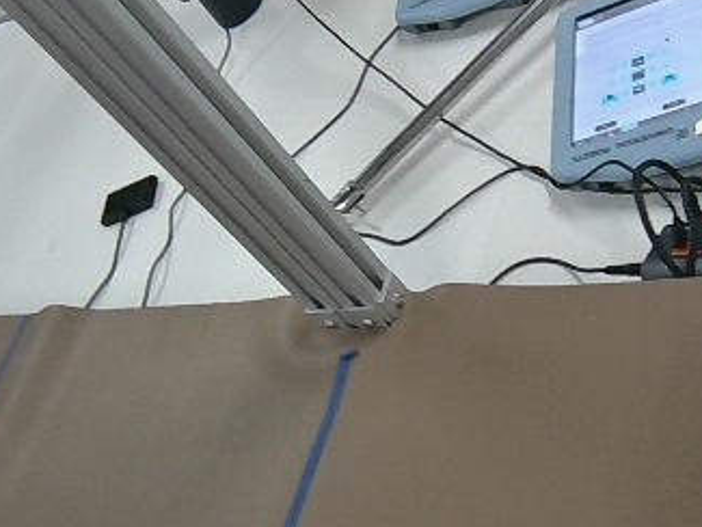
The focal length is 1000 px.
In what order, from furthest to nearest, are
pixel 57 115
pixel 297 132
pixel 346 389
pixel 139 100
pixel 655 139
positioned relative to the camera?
pixel 57 115
pixel 297 132
pixel 655 139
pixel 346 389
pixel 139 100

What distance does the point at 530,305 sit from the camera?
2.052ft

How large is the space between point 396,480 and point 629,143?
0.337m

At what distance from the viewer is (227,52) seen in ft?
4.177

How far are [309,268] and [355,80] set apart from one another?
1.580 feet

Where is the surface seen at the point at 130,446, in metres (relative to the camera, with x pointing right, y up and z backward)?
(-0.167, -0.139, -0.755)

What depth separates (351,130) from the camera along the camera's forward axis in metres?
1.035

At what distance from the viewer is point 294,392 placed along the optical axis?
0.694 meters

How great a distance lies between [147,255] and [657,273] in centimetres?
60.5

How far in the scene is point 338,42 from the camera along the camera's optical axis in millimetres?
1147

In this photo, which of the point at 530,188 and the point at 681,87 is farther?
the point at 530,188

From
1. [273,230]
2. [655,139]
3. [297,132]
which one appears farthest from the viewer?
[297,132]

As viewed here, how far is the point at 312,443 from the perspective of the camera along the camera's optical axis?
657 mm

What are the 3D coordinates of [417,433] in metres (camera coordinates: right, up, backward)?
(0.042, -0.106, -0.614)

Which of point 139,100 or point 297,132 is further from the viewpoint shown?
point 297,132

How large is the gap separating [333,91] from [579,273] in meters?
0.432

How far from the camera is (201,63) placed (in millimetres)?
542

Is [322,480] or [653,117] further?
[653,117]

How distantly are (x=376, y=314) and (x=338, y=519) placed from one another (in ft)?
0.464

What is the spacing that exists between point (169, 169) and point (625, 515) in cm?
32.3

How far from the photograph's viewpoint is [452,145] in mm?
930

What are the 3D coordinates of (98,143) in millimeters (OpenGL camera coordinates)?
(-326, 154, -1316)

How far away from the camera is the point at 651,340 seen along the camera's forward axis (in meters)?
0.563
